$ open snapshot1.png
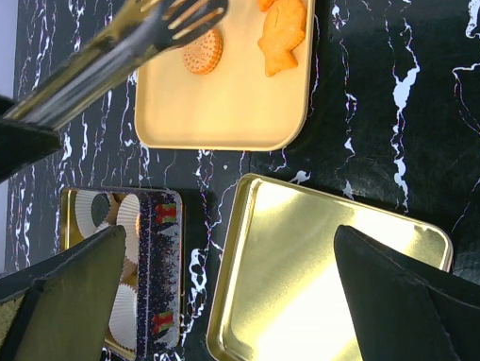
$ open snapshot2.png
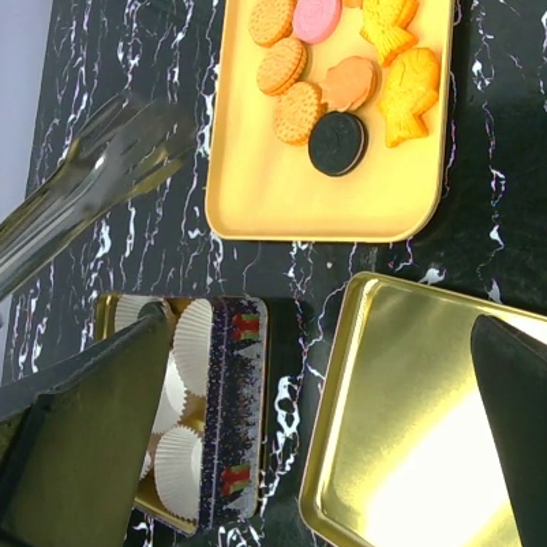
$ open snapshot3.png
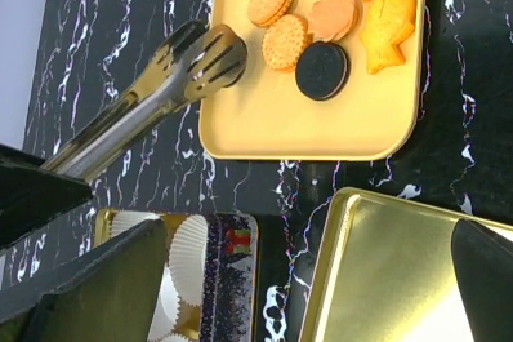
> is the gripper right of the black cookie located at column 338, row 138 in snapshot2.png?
no
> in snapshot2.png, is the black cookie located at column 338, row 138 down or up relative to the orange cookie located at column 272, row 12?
down
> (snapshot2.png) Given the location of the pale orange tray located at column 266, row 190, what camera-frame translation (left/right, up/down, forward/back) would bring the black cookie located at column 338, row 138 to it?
left: 57 mm / down: 29 mm / forward: 56 mm
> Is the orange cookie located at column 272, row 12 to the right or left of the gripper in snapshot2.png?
left
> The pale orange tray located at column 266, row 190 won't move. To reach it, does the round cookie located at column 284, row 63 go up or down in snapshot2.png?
down
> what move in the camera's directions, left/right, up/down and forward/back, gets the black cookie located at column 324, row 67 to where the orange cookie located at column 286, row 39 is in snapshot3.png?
left: 30 mm / up: 28 mm / forward: 27 mm
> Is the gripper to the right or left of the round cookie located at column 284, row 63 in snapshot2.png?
right
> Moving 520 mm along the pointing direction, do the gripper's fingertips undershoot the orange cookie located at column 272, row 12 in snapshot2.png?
no
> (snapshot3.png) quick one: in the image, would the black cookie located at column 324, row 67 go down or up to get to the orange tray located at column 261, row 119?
down
